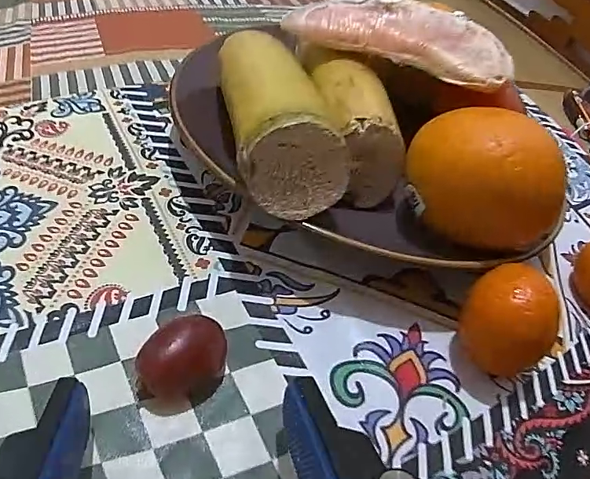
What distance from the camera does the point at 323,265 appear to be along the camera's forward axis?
0.18 meters

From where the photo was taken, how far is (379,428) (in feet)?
0.46

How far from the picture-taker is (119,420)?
12.2cm

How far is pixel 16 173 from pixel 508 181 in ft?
0.64

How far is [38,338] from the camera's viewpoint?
134 mm

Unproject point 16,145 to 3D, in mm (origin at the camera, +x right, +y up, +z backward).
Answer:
(-128, 46, -197)

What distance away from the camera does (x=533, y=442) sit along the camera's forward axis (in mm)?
144

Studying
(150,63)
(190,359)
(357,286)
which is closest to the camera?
(190,359)

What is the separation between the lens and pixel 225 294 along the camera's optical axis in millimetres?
162

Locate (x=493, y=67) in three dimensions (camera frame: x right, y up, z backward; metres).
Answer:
(0.083, 0.068, -0.176)

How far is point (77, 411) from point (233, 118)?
0.11 m

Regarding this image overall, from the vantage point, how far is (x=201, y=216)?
186 millimetres

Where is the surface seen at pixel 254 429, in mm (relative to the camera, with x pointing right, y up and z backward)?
(-10, -54, -131)

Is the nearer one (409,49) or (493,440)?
(493,440)

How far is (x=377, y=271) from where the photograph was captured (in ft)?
0.60

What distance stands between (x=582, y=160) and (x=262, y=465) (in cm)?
30.9

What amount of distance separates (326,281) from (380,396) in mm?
47

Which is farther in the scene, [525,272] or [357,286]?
[357,286]

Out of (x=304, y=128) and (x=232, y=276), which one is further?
(x=232, y=276)

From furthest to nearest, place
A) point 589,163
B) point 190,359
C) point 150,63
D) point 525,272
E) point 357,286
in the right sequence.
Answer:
point 150,63
point 589,163
point 357,286
point 525,272
point 190,359

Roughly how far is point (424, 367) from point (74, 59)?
2.133 feet

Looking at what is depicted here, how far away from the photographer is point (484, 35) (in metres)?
0.19

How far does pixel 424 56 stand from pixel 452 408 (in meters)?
0.14
